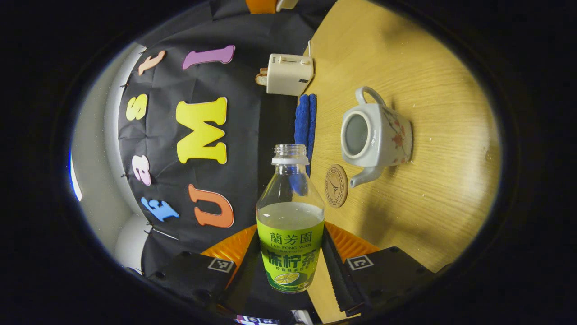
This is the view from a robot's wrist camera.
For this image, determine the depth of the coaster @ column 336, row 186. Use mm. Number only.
262
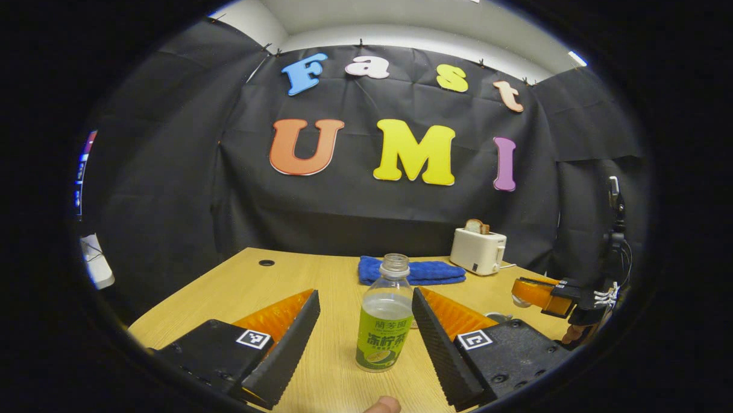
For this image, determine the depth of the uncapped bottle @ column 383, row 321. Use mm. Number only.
138
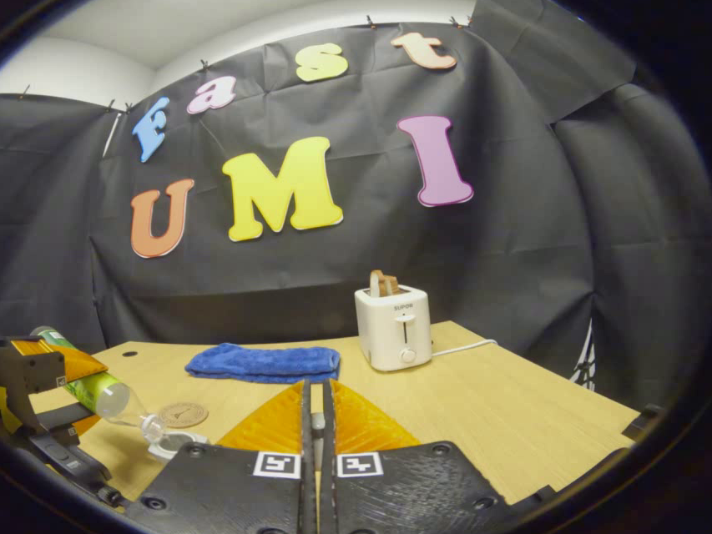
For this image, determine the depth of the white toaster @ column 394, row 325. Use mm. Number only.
464
